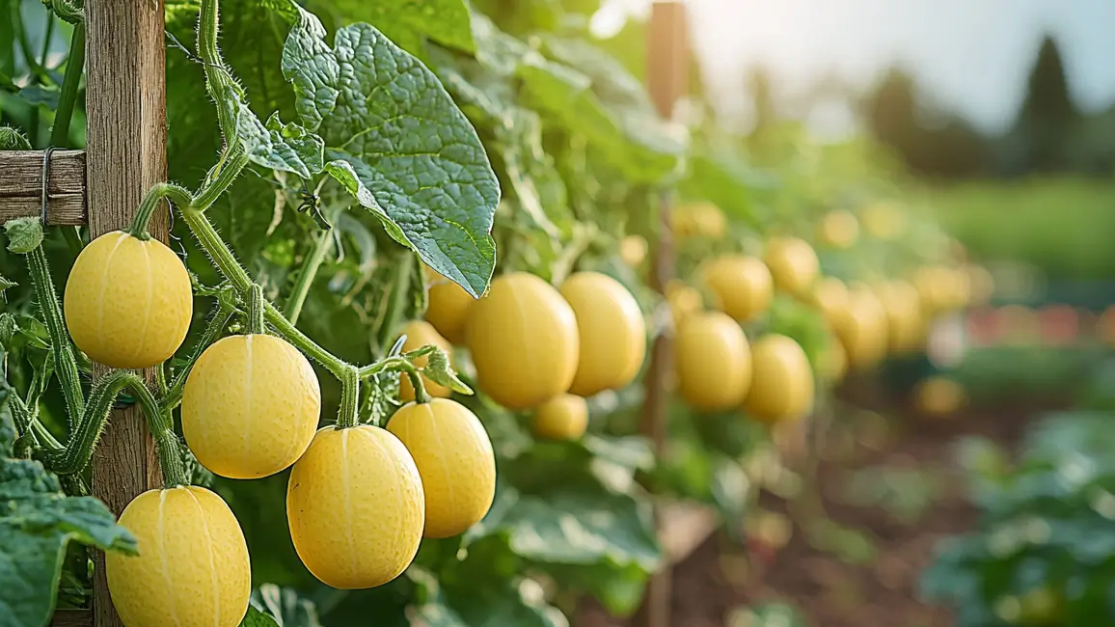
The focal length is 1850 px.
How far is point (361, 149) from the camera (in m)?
1.156
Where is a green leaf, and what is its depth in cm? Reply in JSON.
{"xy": [411, 156], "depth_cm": 115.3}
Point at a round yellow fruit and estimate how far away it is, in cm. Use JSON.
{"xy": [180, 571], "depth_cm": 107.0}
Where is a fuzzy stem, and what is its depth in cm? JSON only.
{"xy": [57, 335], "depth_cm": 113.4}
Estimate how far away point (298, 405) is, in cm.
108.2
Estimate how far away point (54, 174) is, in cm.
112.9
